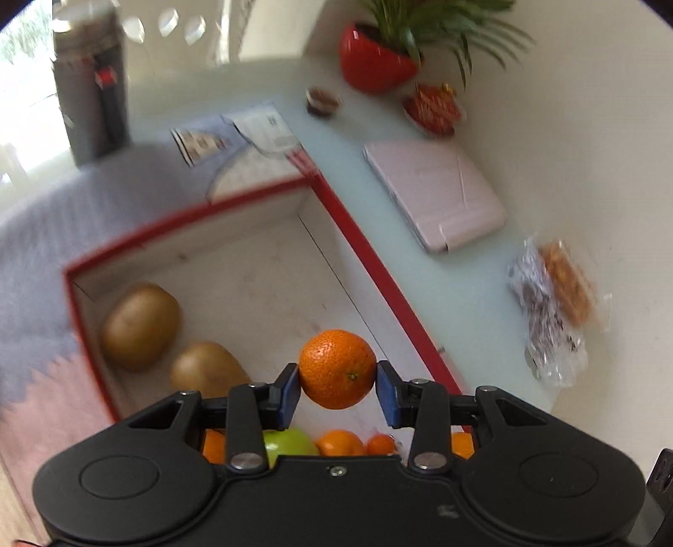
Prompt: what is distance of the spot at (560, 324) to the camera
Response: Estimated at 34.9 cm.

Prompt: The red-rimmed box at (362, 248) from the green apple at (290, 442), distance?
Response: approx 15.7 cm

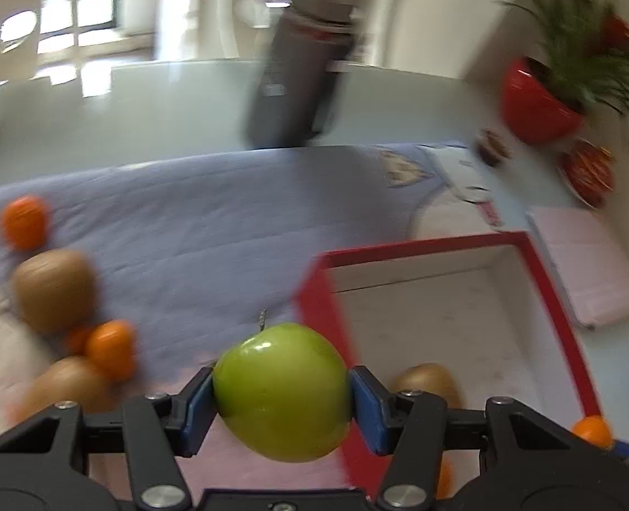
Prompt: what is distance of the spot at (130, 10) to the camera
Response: Estimated at 145.6 cm.

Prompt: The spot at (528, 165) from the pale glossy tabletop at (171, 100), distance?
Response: approx 54.0 cm

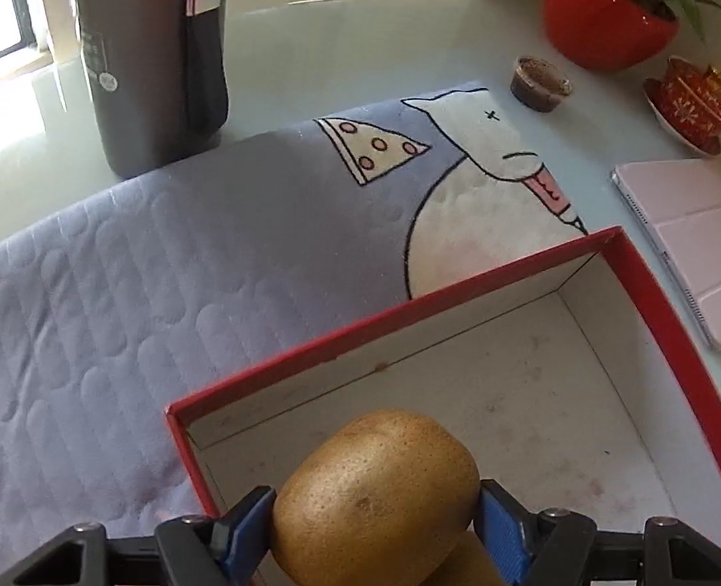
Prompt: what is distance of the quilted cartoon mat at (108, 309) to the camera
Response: Estimated at 21.5 cm.

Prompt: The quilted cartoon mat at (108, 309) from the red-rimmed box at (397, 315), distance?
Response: approx 13.9 cm

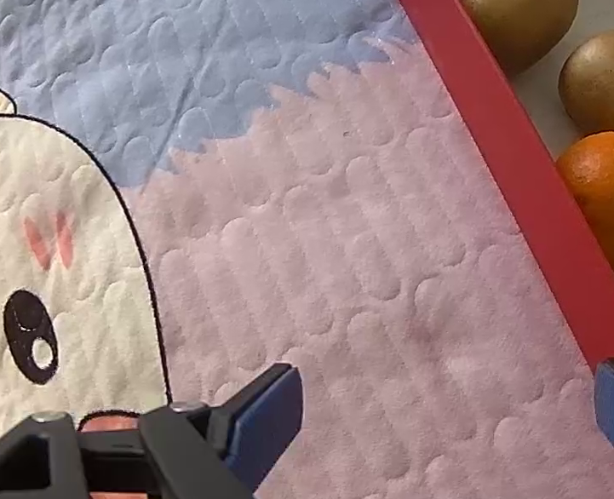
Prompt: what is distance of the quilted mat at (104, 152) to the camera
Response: Estimated at 31.3 cm.

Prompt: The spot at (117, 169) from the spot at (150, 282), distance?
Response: approx 6.4 cm

